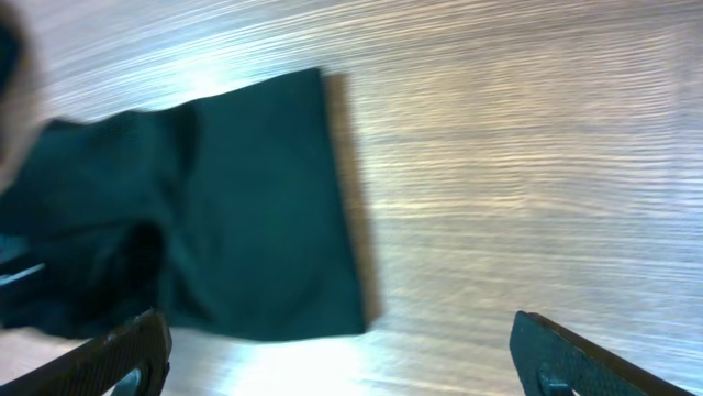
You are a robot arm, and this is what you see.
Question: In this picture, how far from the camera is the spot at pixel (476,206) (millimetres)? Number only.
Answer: 230

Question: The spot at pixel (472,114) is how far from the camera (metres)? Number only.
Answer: 0.227

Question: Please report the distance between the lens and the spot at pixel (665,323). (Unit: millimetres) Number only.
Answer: 200

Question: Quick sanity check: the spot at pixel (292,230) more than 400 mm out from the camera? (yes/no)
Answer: no

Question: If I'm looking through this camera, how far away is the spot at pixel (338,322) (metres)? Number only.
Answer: 0.262

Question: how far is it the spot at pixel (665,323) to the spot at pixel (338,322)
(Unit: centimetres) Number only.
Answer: 19.8

